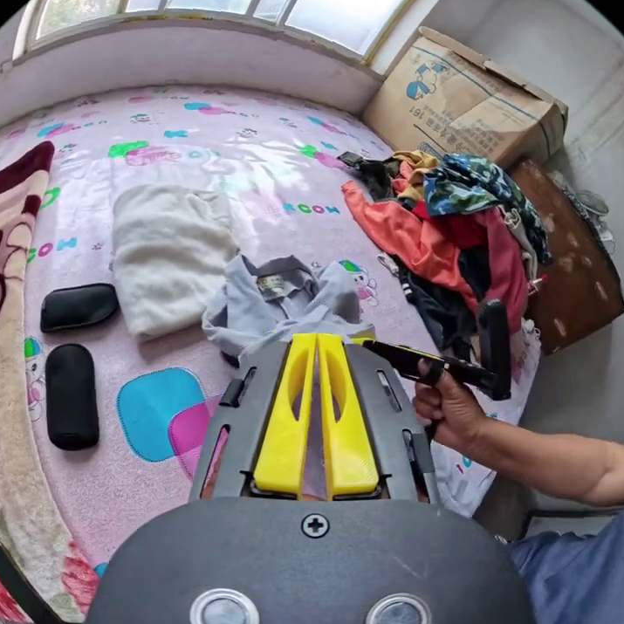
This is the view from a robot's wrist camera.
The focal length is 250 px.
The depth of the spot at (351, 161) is 81.4cm.
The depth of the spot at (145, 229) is 30.9cm.
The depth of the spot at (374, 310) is 52.0cm.
